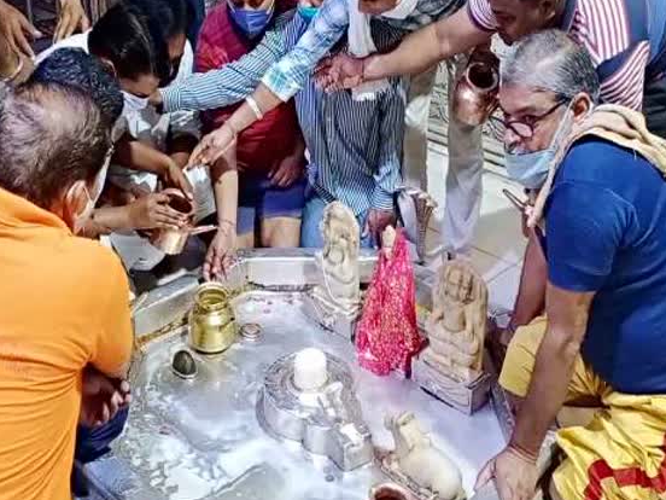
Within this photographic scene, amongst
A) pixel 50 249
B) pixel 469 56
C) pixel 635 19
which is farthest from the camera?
pixel 469 56

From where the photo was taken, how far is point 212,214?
8.27ft

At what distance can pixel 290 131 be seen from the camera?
8.12 feet

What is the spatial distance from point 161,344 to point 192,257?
67 cm

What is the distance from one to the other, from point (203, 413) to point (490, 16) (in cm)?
104

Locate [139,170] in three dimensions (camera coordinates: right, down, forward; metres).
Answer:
(-0.49, -0.20, 2.26)

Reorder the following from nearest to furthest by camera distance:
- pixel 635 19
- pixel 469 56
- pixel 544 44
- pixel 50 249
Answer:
pixel 50 249, pixel 544 44, pixel 635 19, pixel 469 56

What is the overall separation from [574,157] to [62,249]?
0.79 m

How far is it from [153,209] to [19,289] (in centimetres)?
91

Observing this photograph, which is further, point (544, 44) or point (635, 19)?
point (635, 19)

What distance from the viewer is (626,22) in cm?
183

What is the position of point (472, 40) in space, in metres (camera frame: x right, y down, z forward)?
(0.32, -0.48, 2.04)

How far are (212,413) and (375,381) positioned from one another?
13.6 inches

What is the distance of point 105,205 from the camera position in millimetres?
2226

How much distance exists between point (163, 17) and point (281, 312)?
0.73 metres

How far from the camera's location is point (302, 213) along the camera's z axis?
8.35ft

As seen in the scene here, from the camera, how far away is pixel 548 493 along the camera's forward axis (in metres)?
1.71

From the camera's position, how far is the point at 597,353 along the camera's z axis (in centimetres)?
166

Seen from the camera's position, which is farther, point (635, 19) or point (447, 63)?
point (447, 63)

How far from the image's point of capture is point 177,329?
6.69 ft

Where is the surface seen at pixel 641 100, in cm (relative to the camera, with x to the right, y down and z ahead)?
(65, -32, 191)

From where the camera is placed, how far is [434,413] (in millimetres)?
1810

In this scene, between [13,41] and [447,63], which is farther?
[447,63]
